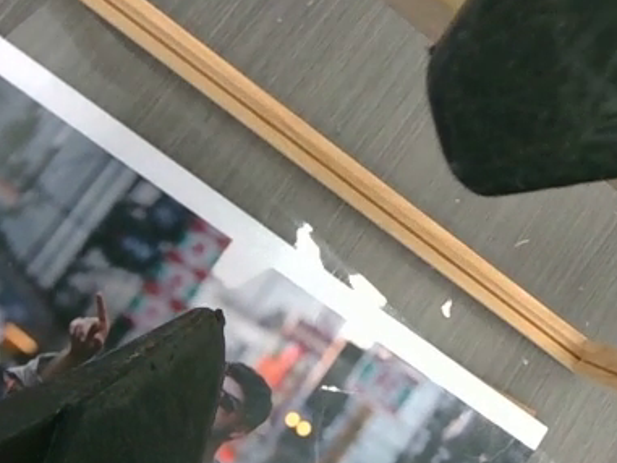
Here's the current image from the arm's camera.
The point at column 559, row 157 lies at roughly 63 mm from the camera.
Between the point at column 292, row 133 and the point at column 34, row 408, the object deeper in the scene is the point at column 292, row 133.
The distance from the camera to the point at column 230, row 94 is 422 mm.
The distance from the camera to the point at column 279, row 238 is 421 mm.
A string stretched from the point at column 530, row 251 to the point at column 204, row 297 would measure 203 mm.
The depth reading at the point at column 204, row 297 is 418 mm.
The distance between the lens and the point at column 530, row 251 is 436 mm.
